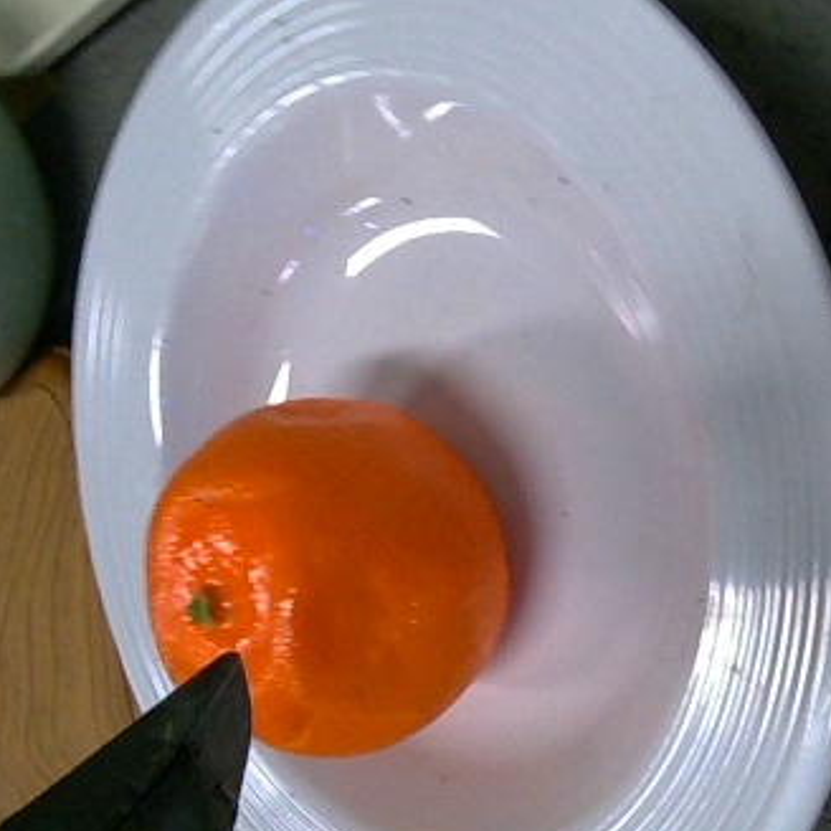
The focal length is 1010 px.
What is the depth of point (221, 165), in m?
0.232
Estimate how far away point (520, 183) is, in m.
0.200
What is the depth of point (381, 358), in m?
0.241
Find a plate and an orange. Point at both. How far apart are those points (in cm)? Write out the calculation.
Plate: at (431, 173), depth ~ 21.5 cm
Orange: at (323, 543), depth ~ 18.1 cm
Offset across the image ~ 7.7 cm
Depth offset = 21.5 - 18.1 = 3.4 cm
Distance = sqrt(offset across the image**2 + depth offset**2) = sqrt(7.7**2 + 3.4**2) = 8.4 cm
